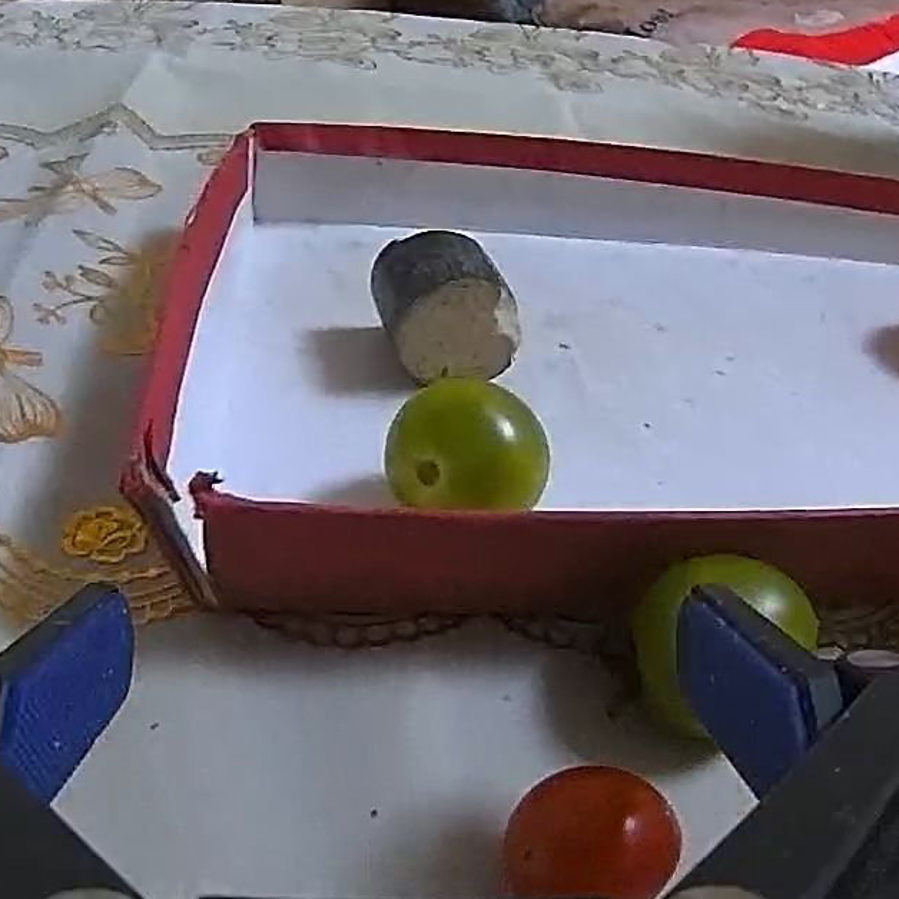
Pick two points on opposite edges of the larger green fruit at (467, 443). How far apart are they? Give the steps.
Physical size ≈ 3.2 cm
Edges: (387, 442), (547, 445)
Size in the image = √((547 − 387)² + (445 − 442)²) = 160 px
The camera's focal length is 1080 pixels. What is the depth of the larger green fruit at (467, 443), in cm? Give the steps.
Depth = focal length × physical size ÷ size in the image = 1080 × 3.2 ÷ 160 = 21.6 cm
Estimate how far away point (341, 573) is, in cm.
18.9
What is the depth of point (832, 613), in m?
0.211
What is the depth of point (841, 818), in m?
0.070
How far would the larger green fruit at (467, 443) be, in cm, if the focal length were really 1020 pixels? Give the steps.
Depth = focal length × physical size ÷ size in the image = 1020 × 3.2 ÷ 160 = 20.4 cm
